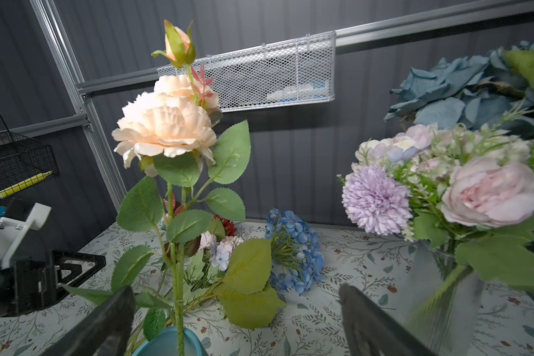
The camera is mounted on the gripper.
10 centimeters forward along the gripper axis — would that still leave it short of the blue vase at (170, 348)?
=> no
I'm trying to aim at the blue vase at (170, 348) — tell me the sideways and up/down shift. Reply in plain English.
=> The horizontal and vertical correction to target the blue vase at (170, 348) is 6 centimeters to the left and 14 centimeters down.
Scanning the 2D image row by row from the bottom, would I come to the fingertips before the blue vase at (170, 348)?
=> No.
